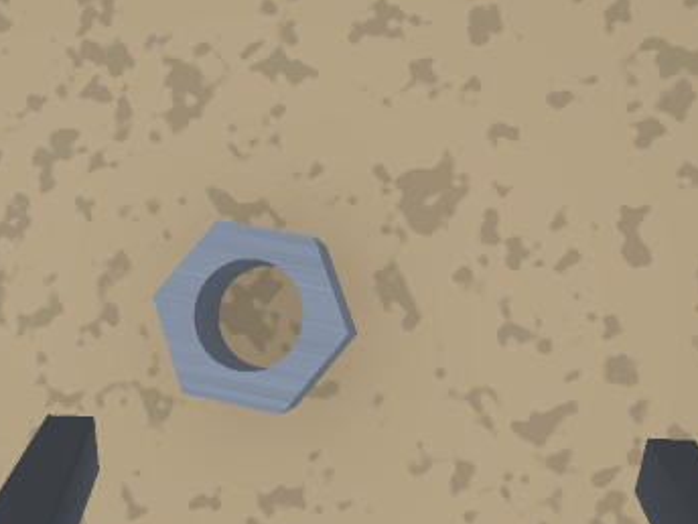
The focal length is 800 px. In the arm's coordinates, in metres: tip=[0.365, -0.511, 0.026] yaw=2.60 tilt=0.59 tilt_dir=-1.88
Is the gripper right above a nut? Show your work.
Nut: pixel (203, 336)
Where the gripper would land: (387, 418)
Offset right in the image ≈ -0.040 m
Offset up in the image ≈ 0.017 m
Image right, in the arm's axes = (cos(yaw), sin(yaw)) = (cos(2.60), sin(2.60)) = (-0.857, 0.516)
Image up, in the arm's axes = (-sin(yaw), cos(yaw)) = (-0.516, -0.857)
Move = offset right * image right + offset up * image up = -0.040 * (-0.857, 0.516) + 0.017 * (-0.516, -0.857) = (0.026, -0.035) m
Goal = tip + move = (0.365, -0.511) + (0.026, -0.035) = (0.391, -0.546) m
Distance to move = sqrt(0.026^2 + (-0.035)^2) = 0.044 m
Lined up (within 0.02 m)? 0.044 >= 0.02, so no
